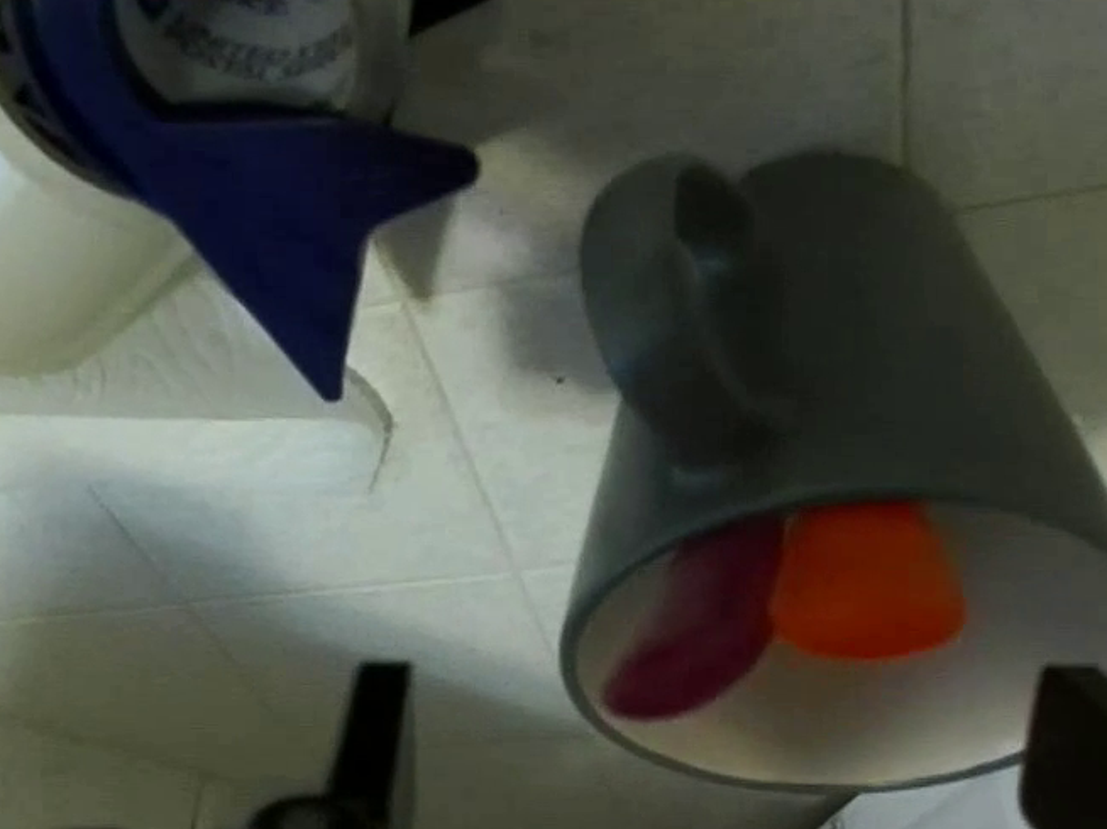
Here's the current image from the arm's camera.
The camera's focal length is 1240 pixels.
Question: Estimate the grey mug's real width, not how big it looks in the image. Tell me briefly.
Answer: Somewhere near 0.076 m.

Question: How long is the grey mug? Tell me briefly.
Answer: It comes to about 0.119 m.

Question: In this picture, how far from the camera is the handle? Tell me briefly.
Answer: I'd say 0.169 m.

